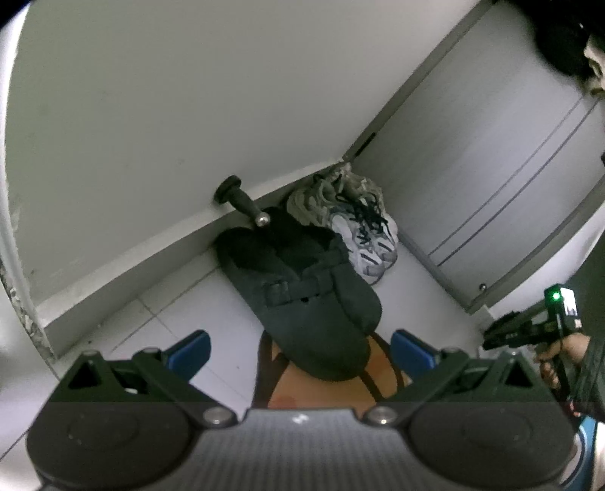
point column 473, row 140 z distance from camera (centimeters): 70.4
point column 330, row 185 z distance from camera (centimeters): 58.9
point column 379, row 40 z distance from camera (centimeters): 31.8
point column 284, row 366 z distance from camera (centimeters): 37.1
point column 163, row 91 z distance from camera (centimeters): 13.8
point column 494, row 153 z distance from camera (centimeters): 69.0
